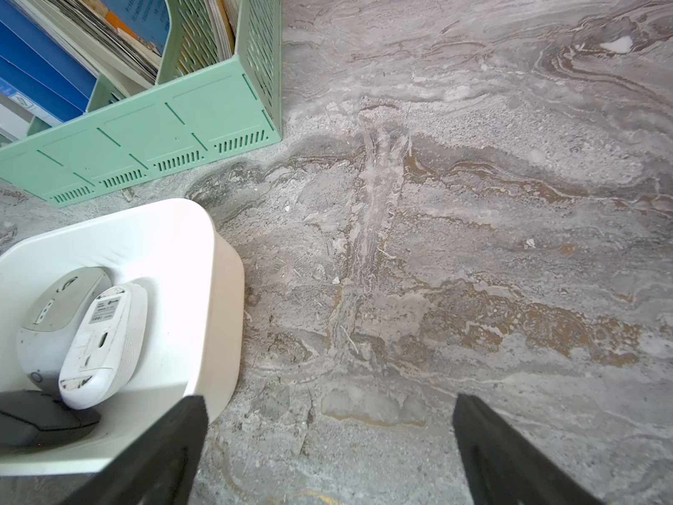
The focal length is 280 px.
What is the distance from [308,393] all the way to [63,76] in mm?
365

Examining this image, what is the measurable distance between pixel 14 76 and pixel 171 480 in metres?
0.37

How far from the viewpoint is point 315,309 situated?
22.7cm

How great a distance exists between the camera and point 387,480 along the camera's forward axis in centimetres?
17.5

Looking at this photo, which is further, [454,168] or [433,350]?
[454,168]

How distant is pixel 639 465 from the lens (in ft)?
0.49

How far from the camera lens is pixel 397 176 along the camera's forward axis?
0.25 meters

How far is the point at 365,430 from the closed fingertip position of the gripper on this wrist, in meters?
0.11

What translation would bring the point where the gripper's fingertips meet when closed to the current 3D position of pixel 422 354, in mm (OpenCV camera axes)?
(60, 16, 100)

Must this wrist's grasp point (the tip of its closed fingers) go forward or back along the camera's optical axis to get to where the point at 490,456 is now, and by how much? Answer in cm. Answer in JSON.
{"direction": "back", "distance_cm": 1.9}

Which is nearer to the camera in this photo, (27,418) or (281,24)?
(27,418)

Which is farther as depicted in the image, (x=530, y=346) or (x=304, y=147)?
(x=304, y=147)

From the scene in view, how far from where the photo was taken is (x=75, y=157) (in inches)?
11.78

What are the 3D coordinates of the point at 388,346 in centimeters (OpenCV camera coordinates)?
(3.7, 6.3, 20.3)

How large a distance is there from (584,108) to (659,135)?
0.163ft

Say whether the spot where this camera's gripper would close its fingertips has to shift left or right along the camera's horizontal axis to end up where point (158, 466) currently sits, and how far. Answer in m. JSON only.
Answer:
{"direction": "left", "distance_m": 0.043}

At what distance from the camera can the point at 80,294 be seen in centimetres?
26.2

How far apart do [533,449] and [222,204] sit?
0.975ft

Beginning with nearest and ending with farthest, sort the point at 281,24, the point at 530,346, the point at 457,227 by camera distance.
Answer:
the point at 530,346 < the point at 457,227 < the point at 281,24

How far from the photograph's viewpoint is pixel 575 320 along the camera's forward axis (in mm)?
180

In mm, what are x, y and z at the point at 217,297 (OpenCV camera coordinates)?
(-80, 28, 187)

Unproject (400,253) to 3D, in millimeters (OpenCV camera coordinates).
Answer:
(51, 0, 226)

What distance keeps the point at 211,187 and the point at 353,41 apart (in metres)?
0.24

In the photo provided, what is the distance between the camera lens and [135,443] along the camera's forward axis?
0.07 meters

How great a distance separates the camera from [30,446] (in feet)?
0.65

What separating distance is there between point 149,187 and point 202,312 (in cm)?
24.4

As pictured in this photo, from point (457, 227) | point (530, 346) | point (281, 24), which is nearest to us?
point (530, 346)
